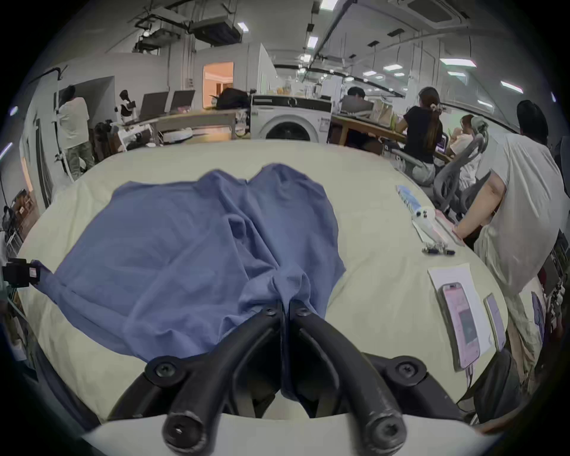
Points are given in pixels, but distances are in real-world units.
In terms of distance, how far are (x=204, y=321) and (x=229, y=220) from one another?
163 mm

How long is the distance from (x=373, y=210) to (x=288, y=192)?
0.210 m

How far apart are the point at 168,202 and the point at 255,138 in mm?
1047

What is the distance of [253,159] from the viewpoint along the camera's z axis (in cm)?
56.4

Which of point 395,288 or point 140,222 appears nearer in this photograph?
point 395,288

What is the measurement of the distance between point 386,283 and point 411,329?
8.2 cm

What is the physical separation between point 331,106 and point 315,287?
1261 millimetres

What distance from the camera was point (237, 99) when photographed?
910 millimetres

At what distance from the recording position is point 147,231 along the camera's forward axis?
0.248m

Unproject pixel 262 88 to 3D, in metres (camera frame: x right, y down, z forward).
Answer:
(-0.823, -5.189, 4.843)

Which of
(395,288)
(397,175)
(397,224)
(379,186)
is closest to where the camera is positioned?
(395,288)

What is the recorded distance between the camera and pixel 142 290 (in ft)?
0.540

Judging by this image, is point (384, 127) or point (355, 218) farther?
point (384, 127)

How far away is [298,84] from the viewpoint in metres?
1.052

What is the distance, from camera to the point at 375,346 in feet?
0.492

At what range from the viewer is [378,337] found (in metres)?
0.158

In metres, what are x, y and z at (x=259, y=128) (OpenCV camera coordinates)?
(-0.186, -0.736, 1.103)

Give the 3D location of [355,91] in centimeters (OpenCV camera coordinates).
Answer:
(83.7, -162.2, 145.0)

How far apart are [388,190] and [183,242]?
1.900ft

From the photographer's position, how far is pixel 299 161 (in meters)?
0.588

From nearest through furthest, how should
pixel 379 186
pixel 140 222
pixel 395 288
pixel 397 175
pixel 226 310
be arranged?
pixel 226 310 → pixel 395 288 → pixel 140 222 → pixel 379 186 → pixel 397 175

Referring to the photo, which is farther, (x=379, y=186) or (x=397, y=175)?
(x=397, y=175)

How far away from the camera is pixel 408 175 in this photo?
2.900ft
